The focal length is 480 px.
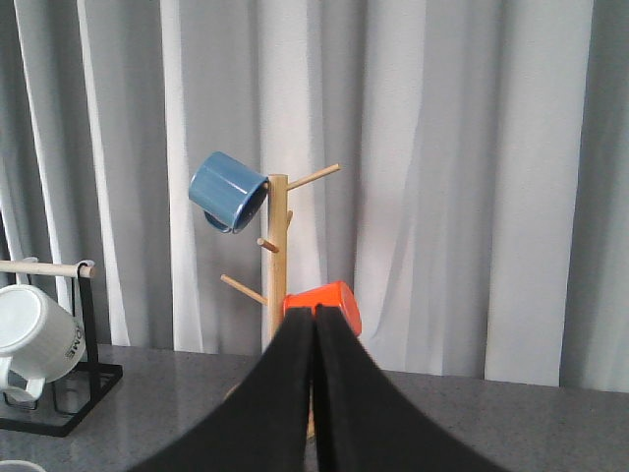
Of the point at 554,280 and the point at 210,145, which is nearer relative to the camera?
the point at 554,280

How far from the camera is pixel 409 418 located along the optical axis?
66 millimetres

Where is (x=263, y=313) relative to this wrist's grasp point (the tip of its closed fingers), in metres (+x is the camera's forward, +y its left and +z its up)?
(0.611, 0.074, -0.101)

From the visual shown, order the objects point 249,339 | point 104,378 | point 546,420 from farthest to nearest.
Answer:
point 249,339
point 104,378
point 546,420

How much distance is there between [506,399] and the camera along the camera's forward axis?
0.632 metres

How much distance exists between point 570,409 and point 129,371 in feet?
1.930

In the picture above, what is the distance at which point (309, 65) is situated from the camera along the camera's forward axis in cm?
60.8

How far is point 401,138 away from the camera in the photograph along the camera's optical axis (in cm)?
60.4

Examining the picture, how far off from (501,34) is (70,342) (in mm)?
617

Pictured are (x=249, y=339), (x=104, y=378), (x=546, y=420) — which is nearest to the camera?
(x=546, y=420)

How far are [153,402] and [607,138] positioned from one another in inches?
25.29

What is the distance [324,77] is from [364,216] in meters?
0.190

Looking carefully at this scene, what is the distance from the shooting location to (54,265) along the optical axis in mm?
579

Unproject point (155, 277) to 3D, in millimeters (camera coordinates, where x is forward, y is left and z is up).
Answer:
(760, 243, -83)

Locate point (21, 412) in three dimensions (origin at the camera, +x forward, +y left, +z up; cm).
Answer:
(57.8, 34.4, -22.3)

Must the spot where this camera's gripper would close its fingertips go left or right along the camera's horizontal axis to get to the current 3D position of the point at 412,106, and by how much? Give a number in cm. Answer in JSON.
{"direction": "right", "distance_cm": 12.0}

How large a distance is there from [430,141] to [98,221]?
0.502 m

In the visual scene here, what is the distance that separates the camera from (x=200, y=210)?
698 millimetres

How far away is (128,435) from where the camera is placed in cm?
55.9

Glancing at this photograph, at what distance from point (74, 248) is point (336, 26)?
0.512 meters

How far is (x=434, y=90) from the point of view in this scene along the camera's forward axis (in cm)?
58.7

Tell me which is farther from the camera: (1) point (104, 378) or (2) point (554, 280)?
(1) point (104, 378)

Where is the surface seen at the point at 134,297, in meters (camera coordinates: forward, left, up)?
(0.751, 0.274, -0.113)

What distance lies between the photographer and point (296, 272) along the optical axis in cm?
67.6

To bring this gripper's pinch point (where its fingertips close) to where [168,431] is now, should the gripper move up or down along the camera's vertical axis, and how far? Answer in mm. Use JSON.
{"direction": "down", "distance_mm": 208}

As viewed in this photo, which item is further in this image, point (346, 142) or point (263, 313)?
point (263, 313)

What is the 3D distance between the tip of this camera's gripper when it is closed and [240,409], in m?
0.046
